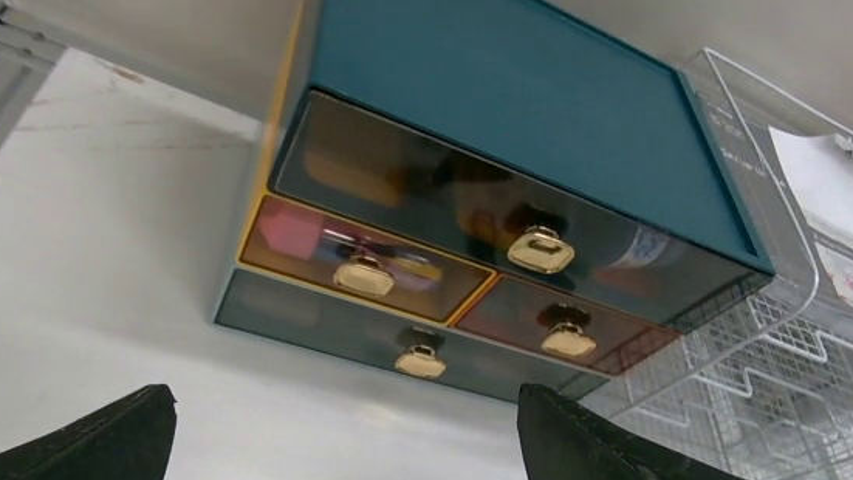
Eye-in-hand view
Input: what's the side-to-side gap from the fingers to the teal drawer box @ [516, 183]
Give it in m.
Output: 0.090 m to the right
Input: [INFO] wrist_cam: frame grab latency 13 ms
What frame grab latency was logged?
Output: 13 ms
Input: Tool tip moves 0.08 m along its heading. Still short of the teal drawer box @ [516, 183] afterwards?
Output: yes
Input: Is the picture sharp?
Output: No, the picture is somewhat soft and blurry.
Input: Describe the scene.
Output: A small teal organizer with see-through drawer fronts sits on a white surface, seen at a tilt. A white wire rack holding some papers stands to its right, and two dark gripper fingers show at the bottom of the view.
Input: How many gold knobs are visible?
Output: There are four gold knobs.
